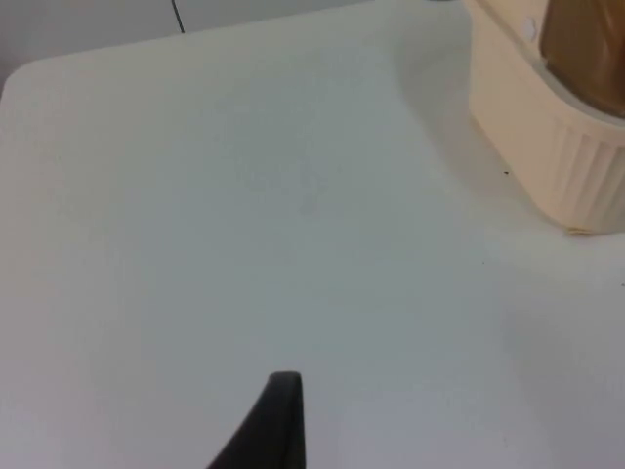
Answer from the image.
### Need depth of pixel (x=590, y=409) from the camera.
Roughly 40.8 centimetres.

### Need depth of pixel (x=51, y=244) from the camera.
Roughly 54.9 centimetres.

### Need depth of pixel (x=525, y=427) from the camera.
Roughly 40.5 centimetres.

### Need depth of pixel (x=391, y=407) from the camera.
Roughly 42.2 centimetres.

### Need depth of pixel (x=268, y=448) from the camera.
Roughly 11.3 centimetres.

